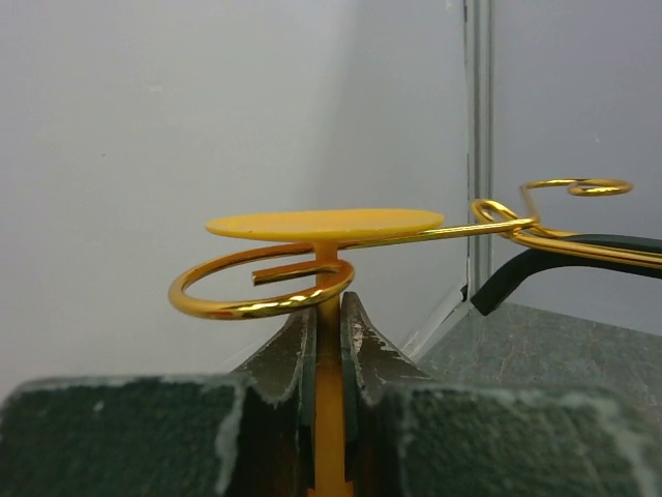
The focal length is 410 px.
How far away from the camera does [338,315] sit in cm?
12.1

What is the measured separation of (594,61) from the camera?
524 millimetres

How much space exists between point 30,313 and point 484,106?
0.609 m

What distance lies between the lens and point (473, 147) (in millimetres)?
633

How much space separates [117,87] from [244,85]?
0.299ft

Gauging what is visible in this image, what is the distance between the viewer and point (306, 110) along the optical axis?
34.6cm

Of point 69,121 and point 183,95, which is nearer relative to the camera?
point 69,121

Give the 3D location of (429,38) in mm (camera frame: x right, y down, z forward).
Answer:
(116, -262, 503)

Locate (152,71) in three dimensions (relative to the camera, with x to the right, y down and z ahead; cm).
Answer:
(-11.3, -10.8, 24.6)

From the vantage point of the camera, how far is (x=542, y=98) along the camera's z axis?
575mm

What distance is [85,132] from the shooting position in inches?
8.77

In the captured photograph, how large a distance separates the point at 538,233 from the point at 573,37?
52.1 centimetres

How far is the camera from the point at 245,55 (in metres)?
0.294

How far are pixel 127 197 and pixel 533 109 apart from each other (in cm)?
56.5

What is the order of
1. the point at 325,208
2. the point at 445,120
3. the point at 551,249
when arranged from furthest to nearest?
the point at 445,120 > the point at 325,208 > the point at 551,249

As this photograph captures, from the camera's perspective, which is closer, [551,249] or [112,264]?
[551,249]

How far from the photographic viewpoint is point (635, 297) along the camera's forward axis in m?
0.578
